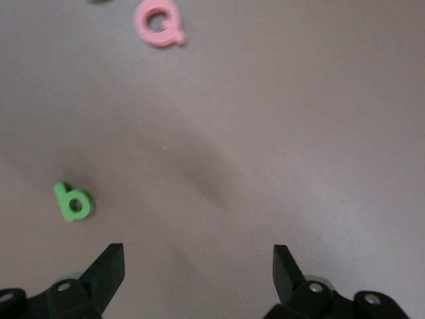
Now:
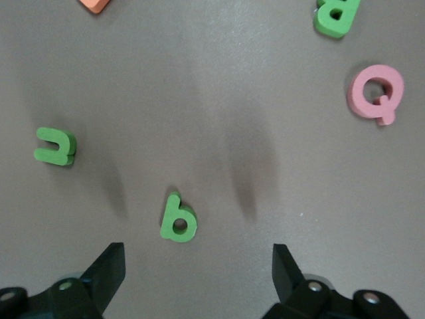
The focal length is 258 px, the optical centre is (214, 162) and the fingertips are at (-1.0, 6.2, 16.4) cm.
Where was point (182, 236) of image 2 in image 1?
[81, 212]
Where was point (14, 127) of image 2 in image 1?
out of view
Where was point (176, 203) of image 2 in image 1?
[62, 189]
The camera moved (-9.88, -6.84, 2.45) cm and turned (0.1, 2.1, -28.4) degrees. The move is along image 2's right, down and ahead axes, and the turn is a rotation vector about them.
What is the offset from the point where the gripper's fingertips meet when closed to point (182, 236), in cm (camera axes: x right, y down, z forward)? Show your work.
In image 1: (81, 212)
Lens distortion: small
With the camera's turn undone = (81, 212) rotated by (-0.1, -2.1, 28.4) degrees = (61, 140)
Parallax in x = 61 - 182 = -121 px
Pixels from centre = 61 - 214 = -153 px
Depth = (focal length * move right - pixels from centre * move ahead) / parallax = (258 * (-9.88) - (-153) * 2.45) / (-121) = (-2549.04 - (-374.85)) / (-121) = -2174.19 / (-121) = 18.0 cm
Right of the camera = (x - centre x) * depth / focal length = (182 - 214) * 18.0 / 258 = -2.2 cm
Down from the camera = (y - centre y) * depth / focal length = (236 - 162) * 18.0 / 258 = 5.2 cm
From the fingertips = (right, down, depth) - fingertips = (-2.2, 5.2, 18.0) - (-1.0, 6.2, 16.4) = (-1.2, -1.0, 1.6) cm
Is that point where the fingertips would close? no
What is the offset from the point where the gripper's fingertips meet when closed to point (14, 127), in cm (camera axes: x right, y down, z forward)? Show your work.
In image 1: out of view, so can't triangulate
Depth by eye ≈ 18.0 cm
Right of the camera ≈ -14.1 cm
Down from the camera ≈ -2.4 cm
From the fingertips = (right, down, depth) - fingertips = (-14.1, -2.4, 18.0) - (-1.0, 6.2, 16.4) = (-13.1, -8.6, 1.6) cm
Is that point where the fingertips would close? no
